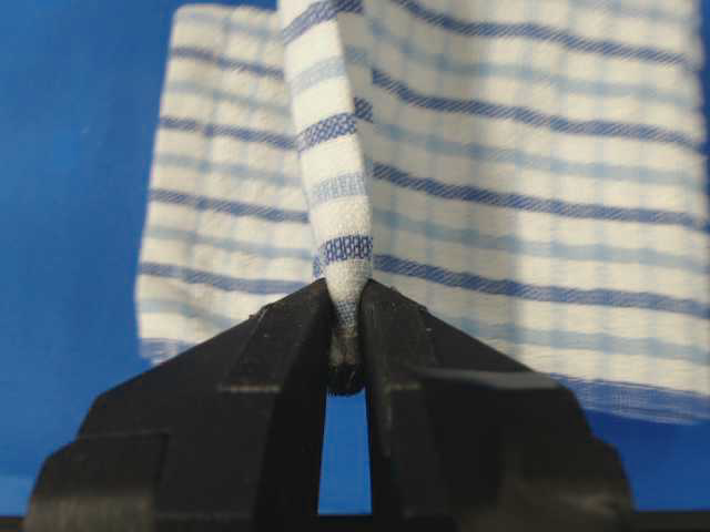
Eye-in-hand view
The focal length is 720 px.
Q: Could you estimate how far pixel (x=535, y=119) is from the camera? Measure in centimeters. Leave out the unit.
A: 24.0
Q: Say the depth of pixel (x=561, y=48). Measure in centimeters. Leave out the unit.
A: 24.4
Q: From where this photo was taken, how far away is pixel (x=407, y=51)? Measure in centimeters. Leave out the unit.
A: 23.6
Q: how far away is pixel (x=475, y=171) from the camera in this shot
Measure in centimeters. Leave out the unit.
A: 23.6
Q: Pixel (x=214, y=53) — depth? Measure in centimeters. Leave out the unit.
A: 24.9
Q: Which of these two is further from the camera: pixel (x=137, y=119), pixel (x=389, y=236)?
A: pixel (x=137, y=119)
